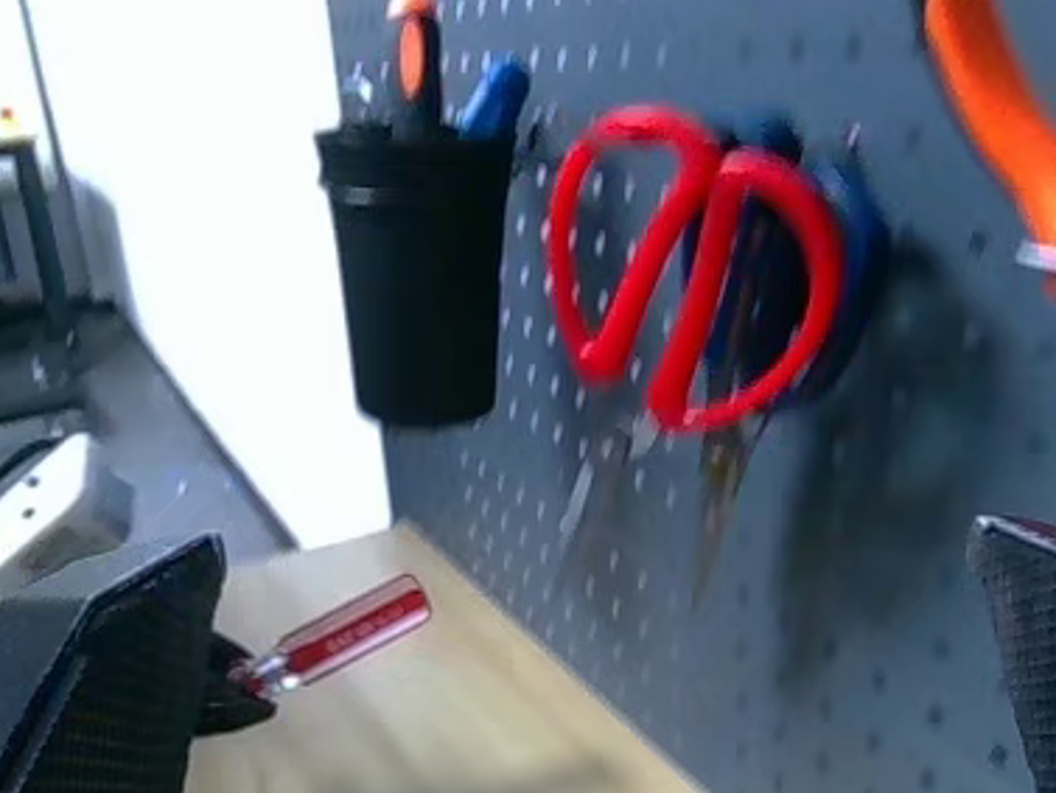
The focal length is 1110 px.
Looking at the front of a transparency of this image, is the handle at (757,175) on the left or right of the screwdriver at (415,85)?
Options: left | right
right
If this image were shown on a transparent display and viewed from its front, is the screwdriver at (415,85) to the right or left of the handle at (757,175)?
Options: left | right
left
